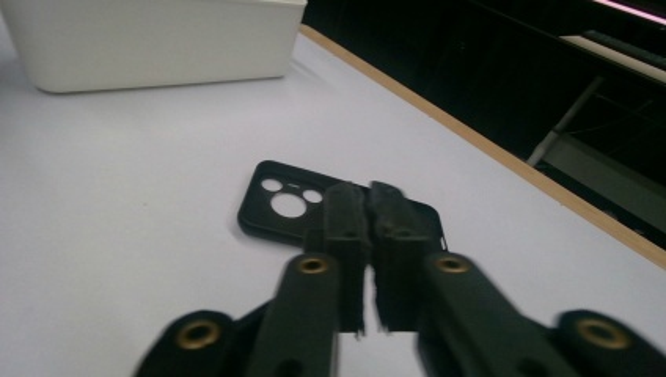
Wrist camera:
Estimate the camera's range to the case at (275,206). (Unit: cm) 27.0
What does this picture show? It shows a black gripper over a white table, with a dark phone case in front of it and a white container behind.
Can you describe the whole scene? A dark phone case with round camera cutouts lies on a white tabletop with a wood-coloured edge, and part of a white container stands at the top left. The black fingers of a gripper reach in from the bottom, in front of part of the phone case. Beyond the table edge, the background is mostly dark.
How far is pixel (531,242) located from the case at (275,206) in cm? 24.7
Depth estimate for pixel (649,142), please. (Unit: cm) 149.1
